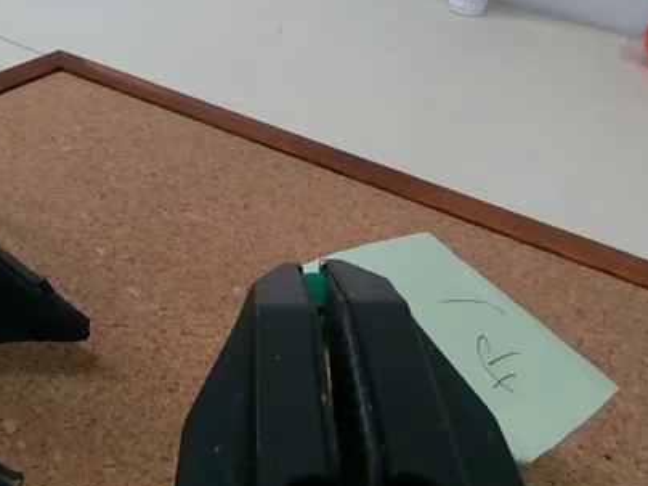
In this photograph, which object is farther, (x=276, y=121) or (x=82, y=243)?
(x=276, y=121)

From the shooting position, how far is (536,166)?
1.148ft

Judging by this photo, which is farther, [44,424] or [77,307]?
[77,307]

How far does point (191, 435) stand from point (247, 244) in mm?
173

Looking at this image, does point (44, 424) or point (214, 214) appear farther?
point (214, 214)

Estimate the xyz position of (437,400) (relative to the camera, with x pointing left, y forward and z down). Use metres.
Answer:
(-0.012, 0.068, 0.016)

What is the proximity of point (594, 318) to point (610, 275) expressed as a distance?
1.29 inches

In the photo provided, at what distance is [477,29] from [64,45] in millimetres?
329

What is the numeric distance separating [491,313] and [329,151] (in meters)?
0.144

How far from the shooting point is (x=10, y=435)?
6.15 inches

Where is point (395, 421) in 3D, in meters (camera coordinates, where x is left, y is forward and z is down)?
(-0.007, 0.065, 0.018)

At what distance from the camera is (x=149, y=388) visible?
176 millimetres

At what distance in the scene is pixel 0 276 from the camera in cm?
15.7

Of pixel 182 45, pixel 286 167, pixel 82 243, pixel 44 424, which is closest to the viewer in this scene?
pixel 44 424

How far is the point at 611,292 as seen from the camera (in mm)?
251

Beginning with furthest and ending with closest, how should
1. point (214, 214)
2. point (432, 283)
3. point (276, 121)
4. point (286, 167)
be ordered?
1. point (276, 121)
2. point (286, 167)
3. point (214, 214)
4. point (432, 283)

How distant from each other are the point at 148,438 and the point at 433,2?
1.701 ft

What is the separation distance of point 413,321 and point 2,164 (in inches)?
9.16

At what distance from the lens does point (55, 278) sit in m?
0.205

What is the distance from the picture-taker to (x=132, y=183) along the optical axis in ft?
0.846

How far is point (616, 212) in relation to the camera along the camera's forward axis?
32.3cm

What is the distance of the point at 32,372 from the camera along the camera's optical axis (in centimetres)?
17.2

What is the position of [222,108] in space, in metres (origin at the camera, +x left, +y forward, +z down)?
(0.053, 0.321, -0.070)
